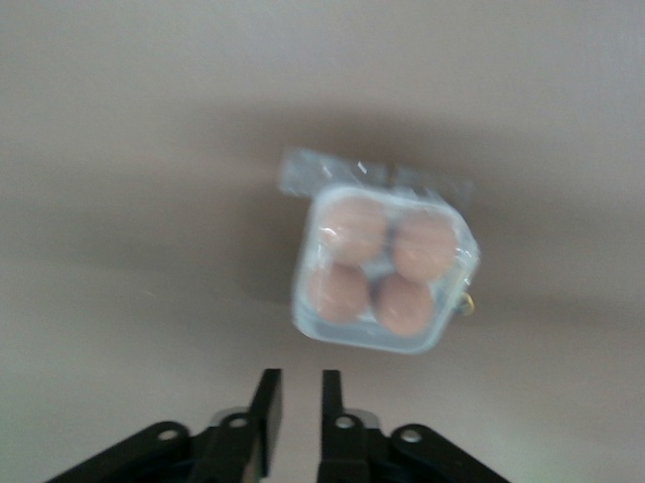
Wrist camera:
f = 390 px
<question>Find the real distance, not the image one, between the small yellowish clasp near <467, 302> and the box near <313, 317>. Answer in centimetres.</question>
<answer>13.5</answer>
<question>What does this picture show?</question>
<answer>A slightly blurry view from above a plain pale surface shows a clear plastic package holding four brownish, egg-like round items, with the black fingers of a gripper at the bottom edge.</answer>
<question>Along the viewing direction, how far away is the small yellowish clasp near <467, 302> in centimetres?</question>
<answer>32.3</answer>
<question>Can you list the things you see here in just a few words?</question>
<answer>A clear package of brownish round items, black gripper fingers, a pale surface</answer>
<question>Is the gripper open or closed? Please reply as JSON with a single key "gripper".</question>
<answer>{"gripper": "open"}</answer>
